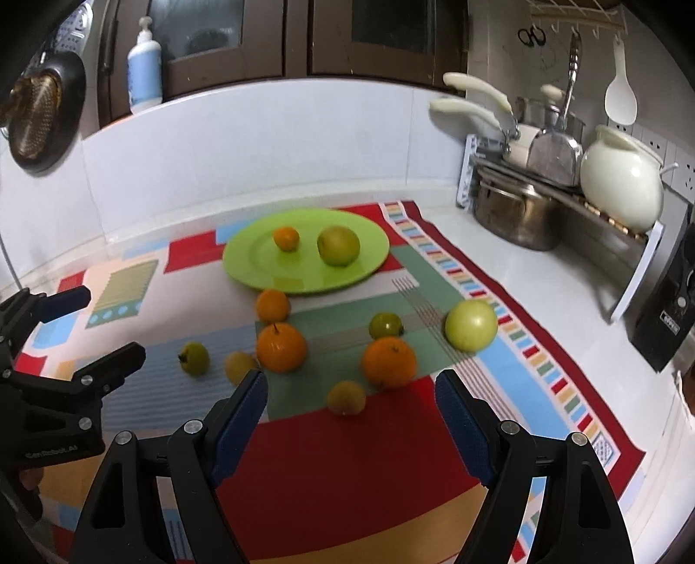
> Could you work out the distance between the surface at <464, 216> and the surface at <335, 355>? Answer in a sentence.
The distance of the surface at <464, 216> from the surface at <335, 355> is about 42.1 cm.
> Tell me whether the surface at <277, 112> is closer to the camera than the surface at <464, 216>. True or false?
true
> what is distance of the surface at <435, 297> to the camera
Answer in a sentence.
The z-distance from the camera to the surface at <435, 297> is 28.9 cm.
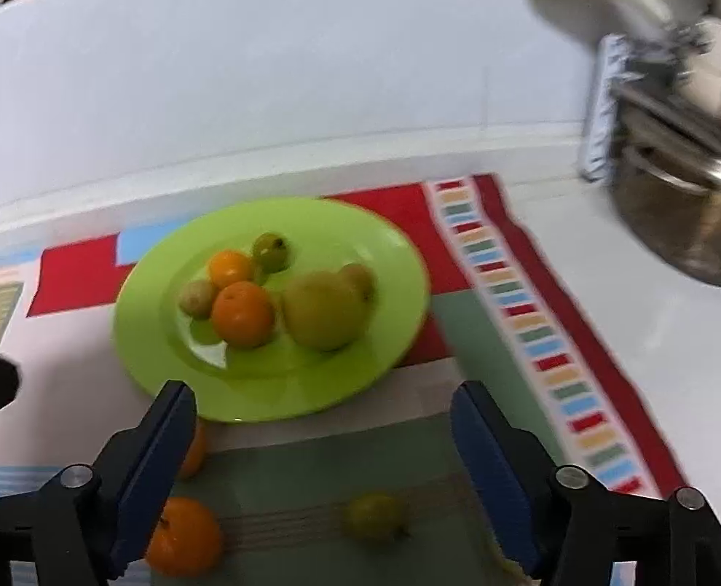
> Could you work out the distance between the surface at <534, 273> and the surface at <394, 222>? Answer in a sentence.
The distance of the surface at <534, 273> from the surface at <394, 222> is about 12.5 cm.
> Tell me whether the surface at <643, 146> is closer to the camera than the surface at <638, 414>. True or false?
false
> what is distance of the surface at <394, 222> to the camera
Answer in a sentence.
The z-distance from the camera to the surface at <394, 222> is 37.8 cm.
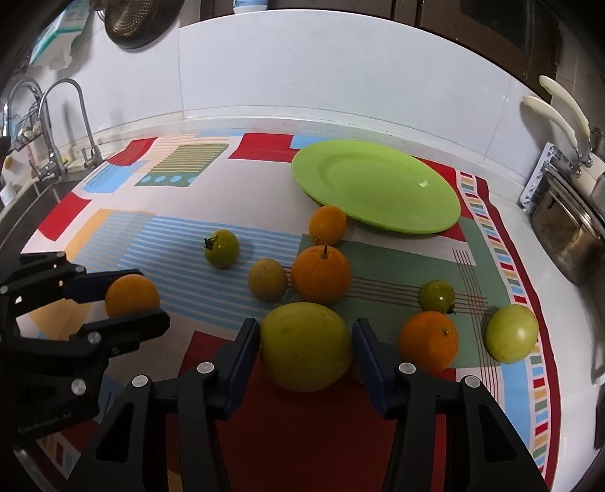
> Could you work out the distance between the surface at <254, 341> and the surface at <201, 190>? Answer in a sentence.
The distance of the surface at <254, 341> from the surface at <201, 190> is about 21.6 cm.
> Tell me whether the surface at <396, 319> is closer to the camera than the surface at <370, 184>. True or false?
true
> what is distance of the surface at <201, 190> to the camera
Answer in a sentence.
The z-distance from the camera to the surface at <201, 190> is 25.2 cm.
